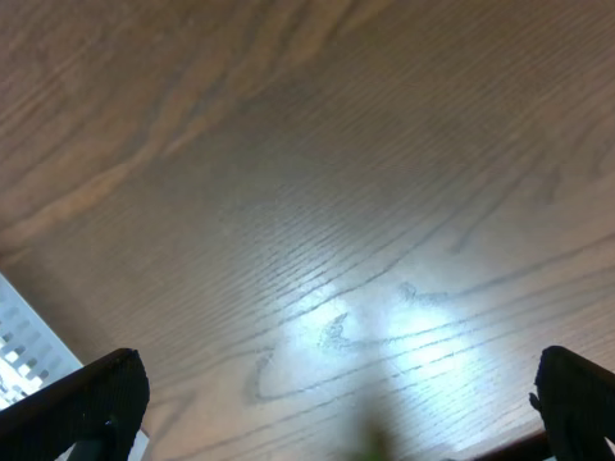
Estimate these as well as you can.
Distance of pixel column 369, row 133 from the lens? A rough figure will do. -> About 29cm
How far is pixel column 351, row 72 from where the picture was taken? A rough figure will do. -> About 28cm
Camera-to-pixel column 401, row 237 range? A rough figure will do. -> About 31cm
